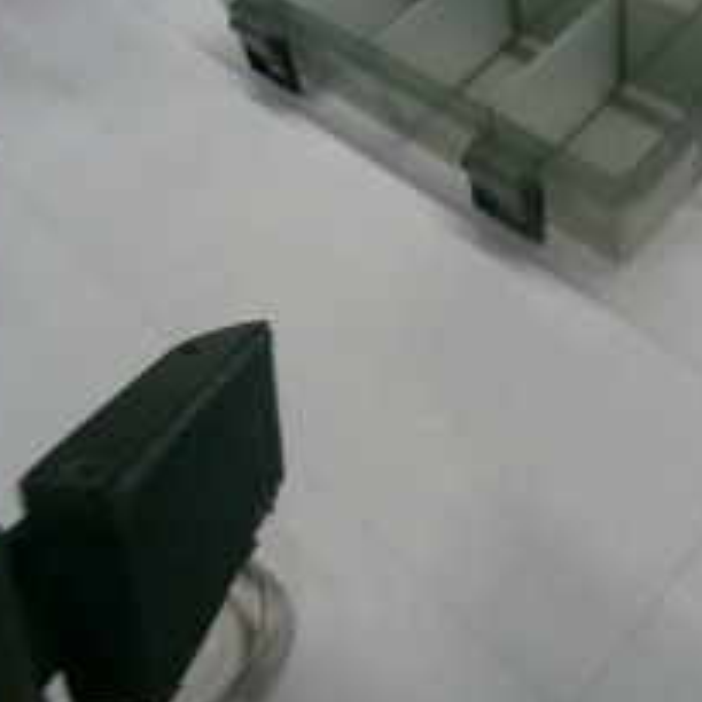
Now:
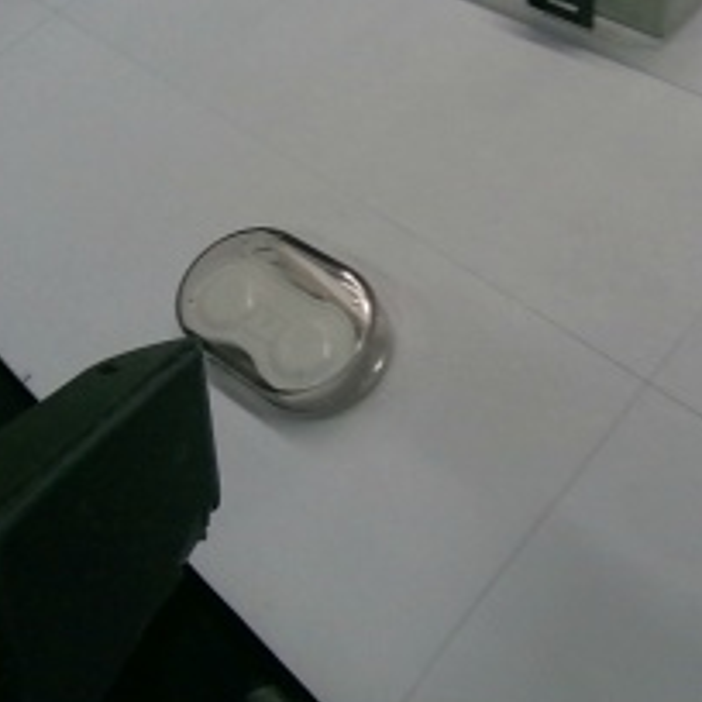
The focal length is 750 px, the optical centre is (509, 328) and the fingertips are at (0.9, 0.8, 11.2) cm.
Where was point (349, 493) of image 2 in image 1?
out of view
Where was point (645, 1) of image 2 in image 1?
[597, 233]
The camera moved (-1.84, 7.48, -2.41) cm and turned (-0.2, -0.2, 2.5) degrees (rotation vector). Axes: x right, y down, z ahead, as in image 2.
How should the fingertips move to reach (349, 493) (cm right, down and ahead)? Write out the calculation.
In image 1: out of view, so can't triangulate
Estimated depth ~ 19.5 cm
Right of the camera = (x - centre x) * depth / focal length = (349 - 509) * 19.5 / 750 = -4.2 cm
Down from the camera = (y - centre y) * depth / focal length = (493 - 328) * 19.5 / 750 = 4.3 cm
Offset = (right, down, depth) - fingertips = (-4.2, 4.3, 19.5) - (0.9, 0.8, 11.2) = (-5.1, 3.5, 8.3) cm
Between the fingers? no
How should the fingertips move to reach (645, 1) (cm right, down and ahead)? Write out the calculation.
In image 1: (597, 233)
Lens distortion: small
With the camera's turn undone = (597, 233) rotated by (0.2, 0.2, -2.5) degrees = (595, 226)
Disparity in y = 226 - 1 = 225 px
Pixels from centre = 226 - 328 = -102 px
Depth = (focal length * move down - pixels from centre * move ahead) / disparity = (750 * 7.48 - (-102) * (-2.41)) / 225 = (5610 - 245.82) / 225 = 5364.18 / 225 = 23.8 cm
Right of the camera = (x - centre x) * depth / focal length = (645 - 509) * 23.8 / 750 = 4.3 cm
Down from the camera = (y - centre y) * depth / focal length = (1 - 328) * 23.8 / 750 = -10.4 cm
Offset = (right, down, depth) - fingertips = (4.3, -10.4, 23.8) - (0.9, 0.8, 11.2) = (3.4, -11.2, 12.6) cm
Between the fingers? no
